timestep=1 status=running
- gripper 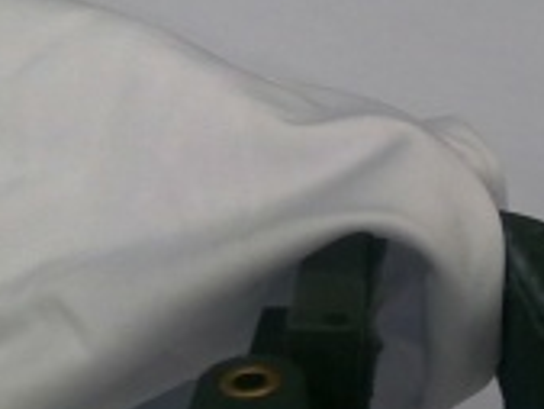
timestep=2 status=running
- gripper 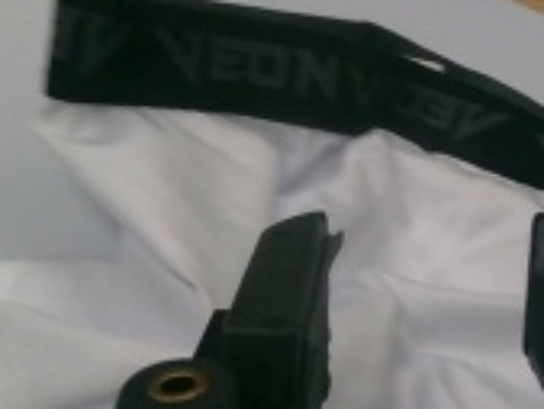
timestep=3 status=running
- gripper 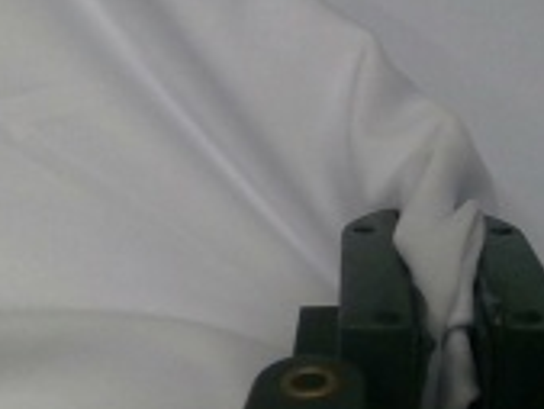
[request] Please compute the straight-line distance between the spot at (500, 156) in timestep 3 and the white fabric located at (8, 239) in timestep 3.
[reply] Around 9.2 centimeters
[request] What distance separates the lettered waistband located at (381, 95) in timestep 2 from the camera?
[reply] Around 28.0 centimeters
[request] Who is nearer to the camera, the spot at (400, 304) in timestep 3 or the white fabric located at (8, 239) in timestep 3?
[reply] The spot at (400, 304) in timestep 3
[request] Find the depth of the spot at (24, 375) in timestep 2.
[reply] Around 21.4 centimeters
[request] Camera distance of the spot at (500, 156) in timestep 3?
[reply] Around 14.0 centimeters
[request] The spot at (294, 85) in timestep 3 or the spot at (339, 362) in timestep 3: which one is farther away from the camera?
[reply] The spot at (294, 85) in timestep 3
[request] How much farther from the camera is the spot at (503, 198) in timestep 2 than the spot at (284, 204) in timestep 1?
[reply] 16.0 centimeters
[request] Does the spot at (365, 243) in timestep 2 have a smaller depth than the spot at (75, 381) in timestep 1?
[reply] No
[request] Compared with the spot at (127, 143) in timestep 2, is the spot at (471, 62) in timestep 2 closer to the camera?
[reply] No
